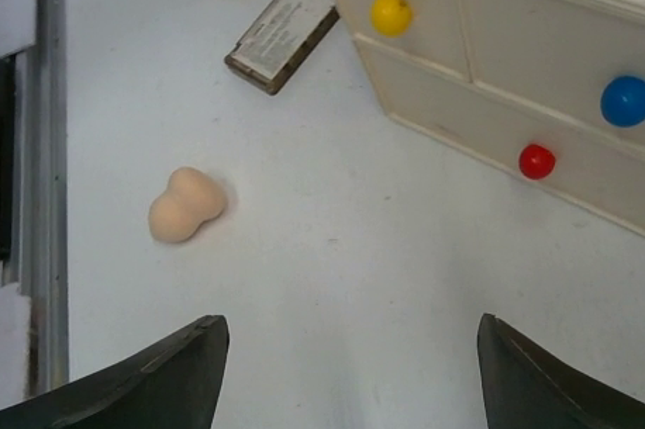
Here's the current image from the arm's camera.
Moving the blue knob at column 627, row 101 over to the yellow knob at column 390, row 11 requires a horizontal shift in the frame to the left.
Sliding the blue knob at column 627, row 101 over to the yellow knob at column 390, row 11 would move it in the image in this vertical direction: up.
the on-screen vertical direction for getting the red knob at column 535, row 161 to the yellow knob at column 390, row 11 is up
Moving the yellow knob at column 390, row 11 over to the red knob at column 535, row 161 requires a horizontal shift in the frame to the right.
